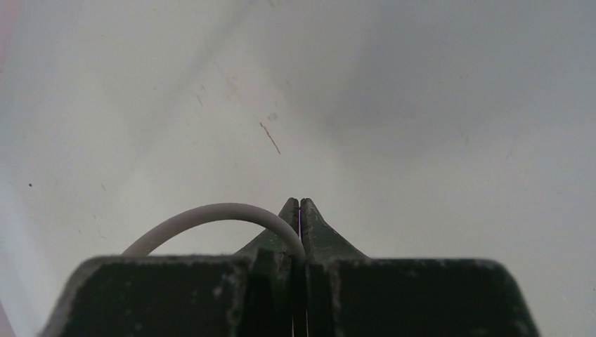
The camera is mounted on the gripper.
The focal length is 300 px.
Of the surface at x=157, y=198 and the surface at x=321, y=18, which lies nearer to the camera? The surface at x=321, y=18 is nearer the lens.
How far does the surface at x=340, y=238 lie from the point of view of this shot? No need to be exact. Roughly 9 cm from the viewpoint.
Which is closer: the surface at x=280, y=166, the surface at x=562, y=143? Should be the surface at x=562, y=143.
I want to know how far the surface at x=251, y=248 is from the camera. No need to be exact. Approximately 9 cm.
distance camera the surface at x=109, y=107
No need to be exact. Depth: 30 cm.
